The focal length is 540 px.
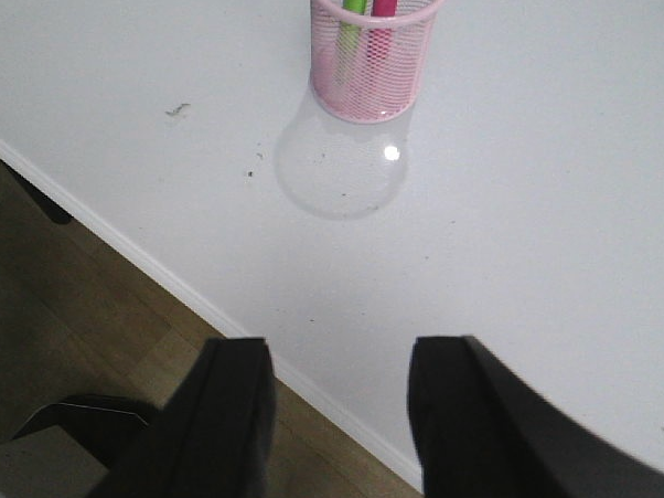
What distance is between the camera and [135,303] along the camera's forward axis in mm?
1110

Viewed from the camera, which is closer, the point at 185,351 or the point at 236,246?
the point at 236,246

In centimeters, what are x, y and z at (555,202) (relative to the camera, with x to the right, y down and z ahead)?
(14.6, -3.0, 35.2)

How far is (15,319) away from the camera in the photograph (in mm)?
1100

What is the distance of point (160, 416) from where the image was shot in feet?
0.289

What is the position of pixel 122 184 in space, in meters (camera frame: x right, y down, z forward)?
(-0.138, -0.042, 0.357)

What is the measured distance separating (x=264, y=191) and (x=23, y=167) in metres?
0.161

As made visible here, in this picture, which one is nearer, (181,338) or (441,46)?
(441,46)

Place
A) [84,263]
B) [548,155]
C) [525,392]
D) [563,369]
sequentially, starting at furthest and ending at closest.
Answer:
[84,263] → [548,155] → [563,369] → [525,392]

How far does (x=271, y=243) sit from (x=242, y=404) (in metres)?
0.254

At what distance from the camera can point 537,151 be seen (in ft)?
1.205

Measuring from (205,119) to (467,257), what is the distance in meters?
0.202

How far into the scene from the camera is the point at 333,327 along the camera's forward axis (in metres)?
0.320

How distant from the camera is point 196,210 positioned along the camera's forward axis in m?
0.350

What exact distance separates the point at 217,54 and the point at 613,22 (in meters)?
0.303

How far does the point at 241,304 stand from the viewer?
1.068 ft

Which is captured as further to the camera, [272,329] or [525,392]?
[272,329]

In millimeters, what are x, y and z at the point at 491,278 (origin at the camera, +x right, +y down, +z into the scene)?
(98, 18, 332)

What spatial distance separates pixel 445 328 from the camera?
0.320 meters

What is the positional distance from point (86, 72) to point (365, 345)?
28.2cm

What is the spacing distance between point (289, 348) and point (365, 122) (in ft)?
0.540

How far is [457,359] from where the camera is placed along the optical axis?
0.103 meters

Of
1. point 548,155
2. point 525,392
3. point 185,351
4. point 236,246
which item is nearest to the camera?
point 525,392
